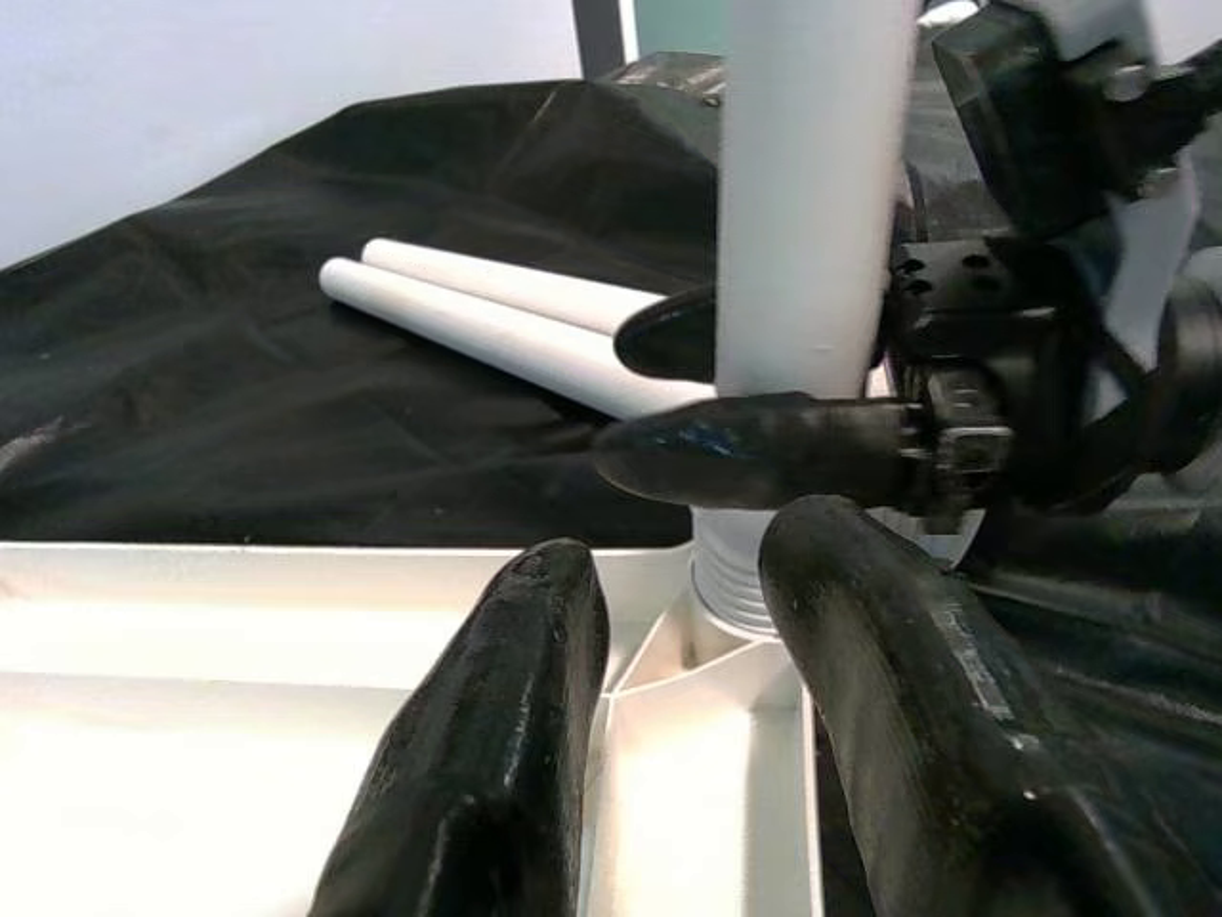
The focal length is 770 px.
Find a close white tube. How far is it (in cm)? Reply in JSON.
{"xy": [562, 358], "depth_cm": 32.6}
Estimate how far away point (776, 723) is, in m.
0.20
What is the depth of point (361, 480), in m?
0.30
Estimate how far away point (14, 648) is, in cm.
24.1
